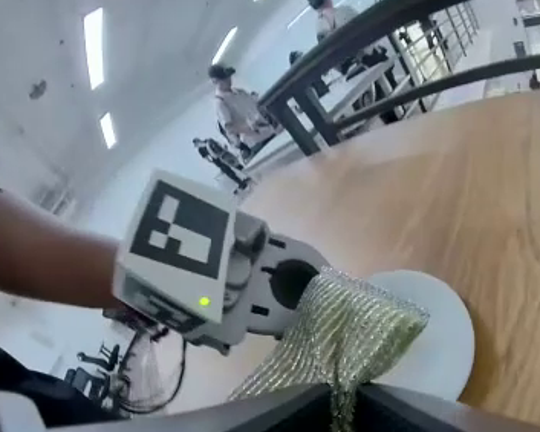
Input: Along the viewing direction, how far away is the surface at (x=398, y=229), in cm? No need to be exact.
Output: 25 cm
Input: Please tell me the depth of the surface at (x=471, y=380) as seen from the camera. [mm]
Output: 89 mm
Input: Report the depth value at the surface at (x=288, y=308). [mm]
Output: 193 mm
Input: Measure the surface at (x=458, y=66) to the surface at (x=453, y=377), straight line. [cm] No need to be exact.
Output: 347 cm
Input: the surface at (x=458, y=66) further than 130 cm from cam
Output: yep
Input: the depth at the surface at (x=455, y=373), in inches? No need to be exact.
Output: 4 in
